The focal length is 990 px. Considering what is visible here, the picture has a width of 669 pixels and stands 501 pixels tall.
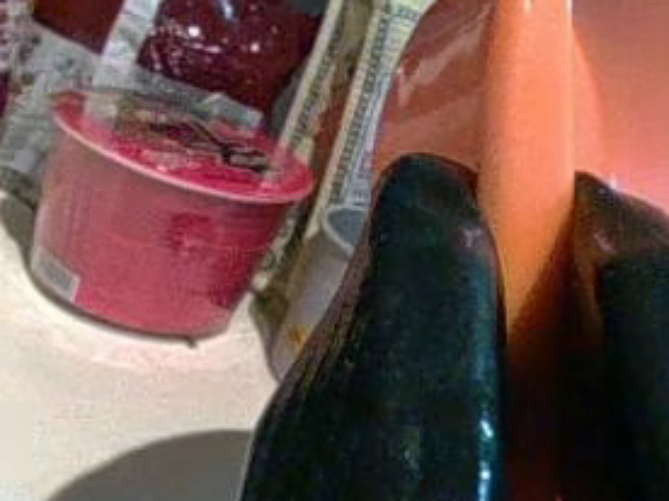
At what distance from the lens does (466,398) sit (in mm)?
64

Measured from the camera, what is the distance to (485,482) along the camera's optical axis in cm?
6.0

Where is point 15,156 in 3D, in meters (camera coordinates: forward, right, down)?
(0.543, -0.171, -0.052)

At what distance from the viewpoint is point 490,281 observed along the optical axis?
75 millimetres

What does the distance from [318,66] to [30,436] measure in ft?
0.819

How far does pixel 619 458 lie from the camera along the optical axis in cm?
6.6

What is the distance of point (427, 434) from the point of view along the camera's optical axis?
0.062m

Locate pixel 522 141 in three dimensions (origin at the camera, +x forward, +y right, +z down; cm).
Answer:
(8.7, 1.7, -1.0)

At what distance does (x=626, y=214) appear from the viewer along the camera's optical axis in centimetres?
8.1

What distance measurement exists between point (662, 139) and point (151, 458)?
0.244 m

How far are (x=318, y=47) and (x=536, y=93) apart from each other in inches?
17.82

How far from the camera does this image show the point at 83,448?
14.76 inches

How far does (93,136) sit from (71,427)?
0.128m

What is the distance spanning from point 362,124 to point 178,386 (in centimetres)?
15.7

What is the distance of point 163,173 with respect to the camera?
0.430 meters

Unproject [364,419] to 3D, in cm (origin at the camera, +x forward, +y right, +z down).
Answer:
(6.3, 0.2, 1.0)

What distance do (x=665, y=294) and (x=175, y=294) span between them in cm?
40.9

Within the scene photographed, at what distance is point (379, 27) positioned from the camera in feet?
1.591
